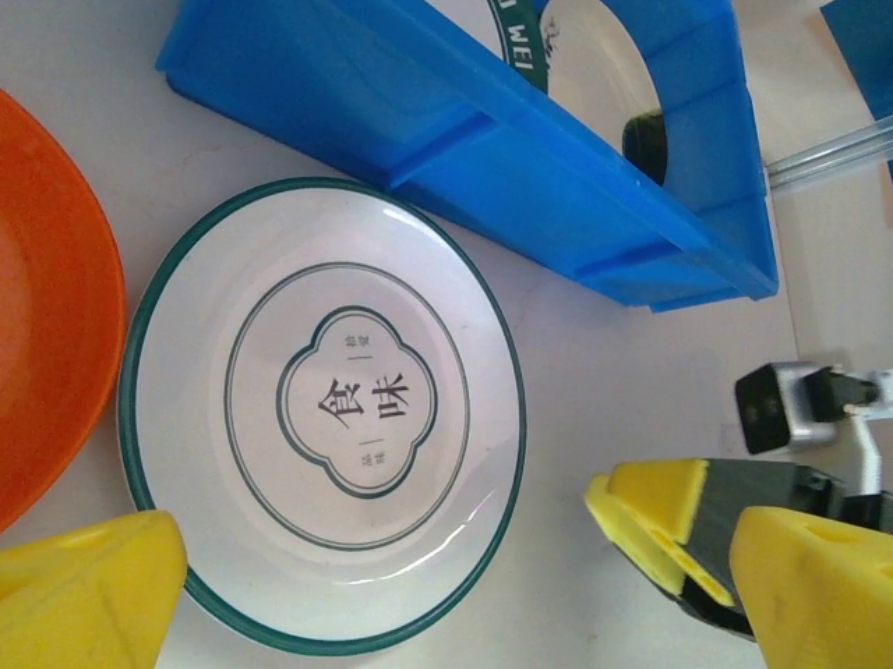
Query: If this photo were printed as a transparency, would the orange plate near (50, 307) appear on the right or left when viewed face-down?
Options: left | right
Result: right
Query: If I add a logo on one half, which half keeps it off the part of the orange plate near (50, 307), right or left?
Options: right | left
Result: right
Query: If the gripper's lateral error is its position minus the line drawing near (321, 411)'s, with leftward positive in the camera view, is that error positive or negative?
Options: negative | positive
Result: negative
